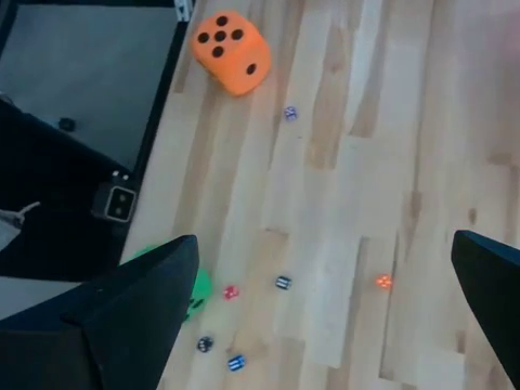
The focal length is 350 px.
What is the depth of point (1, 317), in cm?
138.9
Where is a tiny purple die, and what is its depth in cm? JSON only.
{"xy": [291, 112], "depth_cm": 48.3}
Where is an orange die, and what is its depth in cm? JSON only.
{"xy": [231, 50], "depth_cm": 44.1}
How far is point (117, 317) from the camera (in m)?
0.067
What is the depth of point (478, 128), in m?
0.441
